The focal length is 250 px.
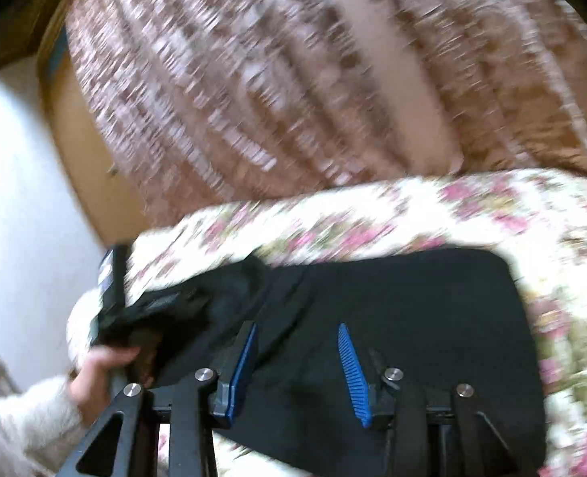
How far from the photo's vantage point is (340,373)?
0.575ft

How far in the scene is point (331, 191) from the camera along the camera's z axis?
0.579 meters

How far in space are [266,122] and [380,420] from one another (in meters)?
0.609

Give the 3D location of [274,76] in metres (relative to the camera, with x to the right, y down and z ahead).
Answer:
(-0.044, -0.373, 0.478)

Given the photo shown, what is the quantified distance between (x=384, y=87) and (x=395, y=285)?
1.251 feet

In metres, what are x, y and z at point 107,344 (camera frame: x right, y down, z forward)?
(-0.206, 0.110, 0.196)

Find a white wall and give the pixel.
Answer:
(22, 221)

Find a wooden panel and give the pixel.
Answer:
(82, 173)

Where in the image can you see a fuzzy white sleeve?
(25, 422)

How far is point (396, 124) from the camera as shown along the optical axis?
44.1 cm

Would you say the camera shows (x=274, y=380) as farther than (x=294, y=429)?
Yes

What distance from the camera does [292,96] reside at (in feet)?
1.641

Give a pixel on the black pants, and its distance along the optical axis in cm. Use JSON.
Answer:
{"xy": [404, 301], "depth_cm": 21.5}

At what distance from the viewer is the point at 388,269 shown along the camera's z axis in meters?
0.260

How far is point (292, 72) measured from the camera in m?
0.464

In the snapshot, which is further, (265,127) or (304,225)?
(265,127)

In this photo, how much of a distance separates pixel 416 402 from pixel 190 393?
0.071 meters

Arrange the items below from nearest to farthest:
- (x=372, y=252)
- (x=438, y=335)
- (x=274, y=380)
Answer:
(x=438, y=335) < (x=274, y=380) < (x=372, y=252)

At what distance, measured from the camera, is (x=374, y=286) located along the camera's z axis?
24.7 cm

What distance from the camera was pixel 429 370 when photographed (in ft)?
0.489

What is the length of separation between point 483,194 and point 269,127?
1.597 feet

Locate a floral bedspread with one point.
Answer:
(564, 230)
